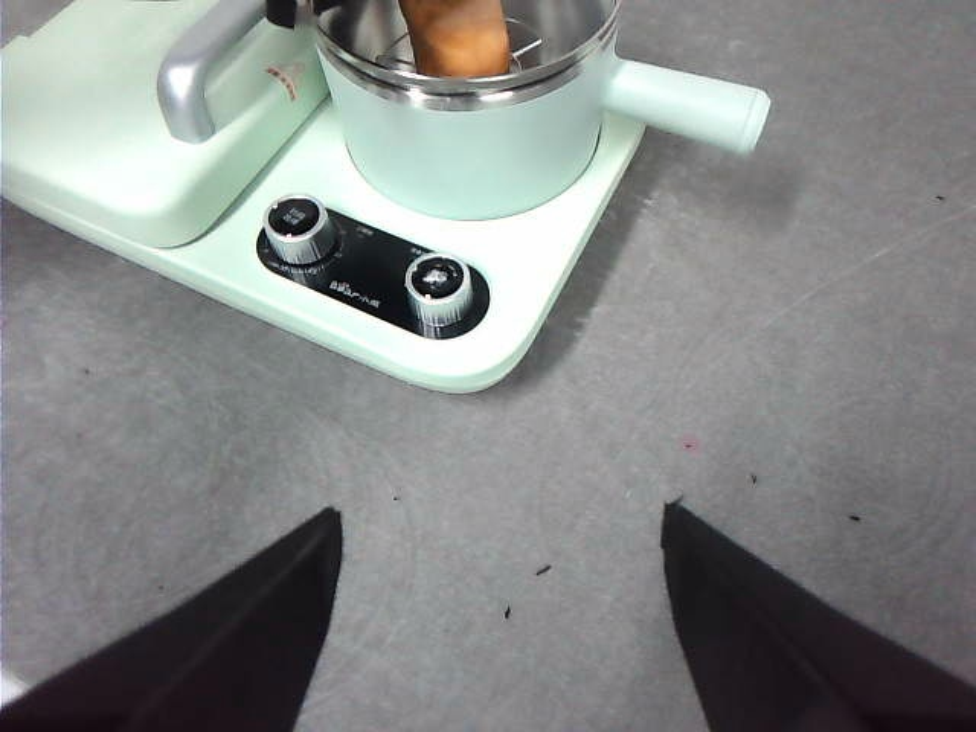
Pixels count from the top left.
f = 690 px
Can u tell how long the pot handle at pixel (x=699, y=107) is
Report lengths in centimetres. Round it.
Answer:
roughly 8 centimetres
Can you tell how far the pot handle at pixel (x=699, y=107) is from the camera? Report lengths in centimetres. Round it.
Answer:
roughly 34 centimetres
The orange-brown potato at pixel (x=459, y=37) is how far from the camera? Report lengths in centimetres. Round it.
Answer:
roughly 34 centimetres
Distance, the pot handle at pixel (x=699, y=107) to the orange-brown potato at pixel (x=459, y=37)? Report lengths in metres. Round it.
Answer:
roughly 0.12 metres
